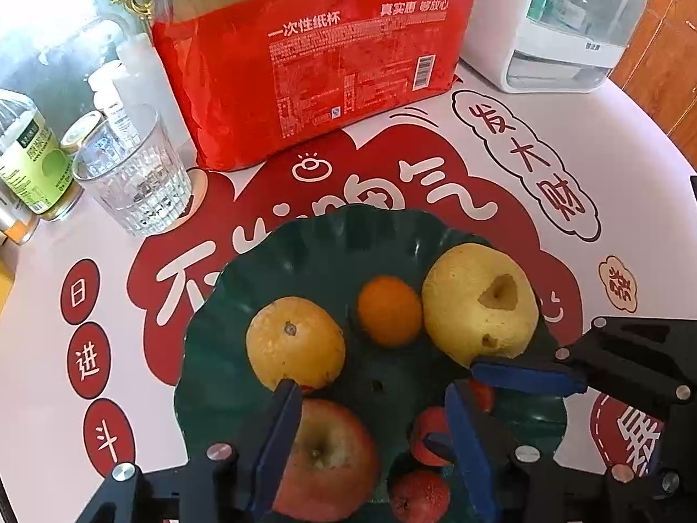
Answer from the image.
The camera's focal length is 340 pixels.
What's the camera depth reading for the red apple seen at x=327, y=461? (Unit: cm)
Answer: 13.9 cm
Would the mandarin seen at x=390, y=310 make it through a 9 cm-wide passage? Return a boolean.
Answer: true
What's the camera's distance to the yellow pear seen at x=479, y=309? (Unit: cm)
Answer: 16.7 cm
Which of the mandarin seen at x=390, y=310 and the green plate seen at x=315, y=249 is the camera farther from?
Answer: the green plate
